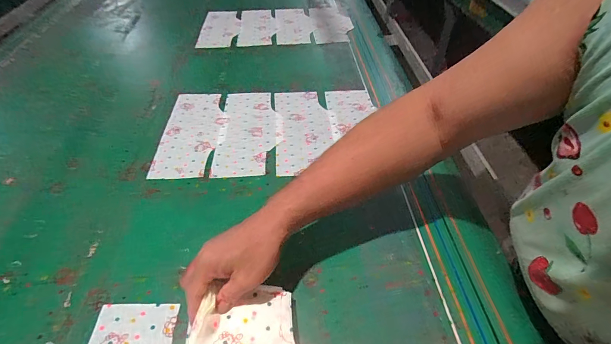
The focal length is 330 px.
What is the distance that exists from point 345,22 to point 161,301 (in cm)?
102.2

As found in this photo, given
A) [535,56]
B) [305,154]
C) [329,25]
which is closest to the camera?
[535,56]

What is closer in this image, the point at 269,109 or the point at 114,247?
the point at 114,247

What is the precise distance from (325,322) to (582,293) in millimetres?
272

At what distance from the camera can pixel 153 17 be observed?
1.220 m

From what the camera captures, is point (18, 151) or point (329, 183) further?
point (18, 151)

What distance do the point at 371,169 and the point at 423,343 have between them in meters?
0.227

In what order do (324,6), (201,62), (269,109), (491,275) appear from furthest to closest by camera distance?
(324,6), (201,62), (269,109), (491,275)

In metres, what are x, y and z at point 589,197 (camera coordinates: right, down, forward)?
(0.243, 0.022, 0.284)

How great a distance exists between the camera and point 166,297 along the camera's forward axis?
0.455m

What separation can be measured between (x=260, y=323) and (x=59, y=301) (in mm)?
288

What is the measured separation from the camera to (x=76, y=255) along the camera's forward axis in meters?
0.501

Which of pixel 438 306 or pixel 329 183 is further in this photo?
pixel 438 306

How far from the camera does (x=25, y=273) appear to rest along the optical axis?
0.481 metres

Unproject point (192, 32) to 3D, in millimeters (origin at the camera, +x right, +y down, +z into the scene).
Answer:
(-416, -514, 1219)

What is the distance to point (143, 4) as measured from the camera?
125.8cm

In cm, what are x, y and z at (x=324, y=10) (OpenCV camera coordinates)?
(7.0, -59.3, 121.6)

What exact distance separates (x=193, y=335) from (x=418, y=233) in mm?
349

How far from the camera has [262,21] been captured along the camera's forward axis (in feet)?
3.692

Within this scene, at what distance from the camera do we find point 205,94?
81.7 cm

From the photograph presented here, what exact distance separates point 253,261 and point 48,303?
0.309m

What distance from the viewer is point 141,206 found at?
0.563 m

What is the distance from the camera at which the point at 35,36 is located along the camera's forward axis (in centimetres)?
108.9
